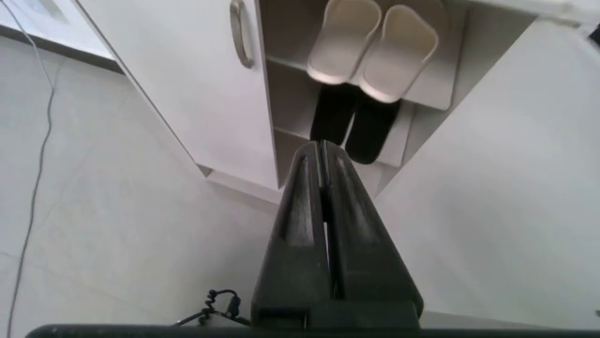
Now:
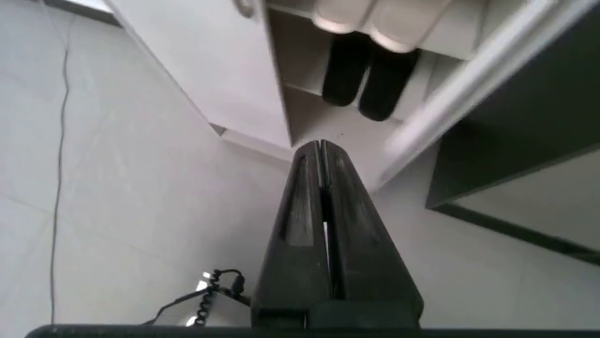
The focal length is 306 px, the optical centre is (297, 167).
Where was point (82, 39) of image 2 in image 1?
[71, 80]
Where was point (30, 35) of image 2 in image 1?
[17, 74]
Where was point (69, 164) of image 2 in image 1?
[44, 205]
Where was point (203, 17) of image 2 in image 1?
[206, 65]
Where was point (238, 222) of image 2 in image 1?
[222, 266]
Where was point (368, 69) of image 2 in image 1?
[353, 118]
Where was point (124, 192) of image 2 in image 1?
[101, 235]
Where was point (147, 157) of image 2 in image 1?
[129, 197]
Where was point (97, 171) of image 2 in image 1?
[73, 212]
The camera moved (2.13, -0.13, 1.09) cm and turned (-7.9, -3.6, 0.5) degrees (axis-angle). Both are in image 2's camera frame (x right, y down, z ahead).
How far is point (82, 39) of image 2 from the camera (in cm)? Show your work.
Same point in image 1: (71, 80)
Lens distortion: small
Without the rotation = (71, 80) rotated by (7.9, 3.6, -0.5) degrees = (89, 39)
Shift in x = 89 - 82 = 7 px, too small to triangulate
Depth by eye ≈ 130.6 cm
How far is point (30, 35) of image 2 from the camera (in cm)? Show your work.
Same point in image 1: (17, 74)
Lens distortion: small
Without the rotation = (17, 74) rotated by (7.9, 3.6, -0.5) degrees = (37, 35)
Shift in x = 37 - 30 = 7 px, too small to triangulate
Depth by eye ≈ 134.7 cm
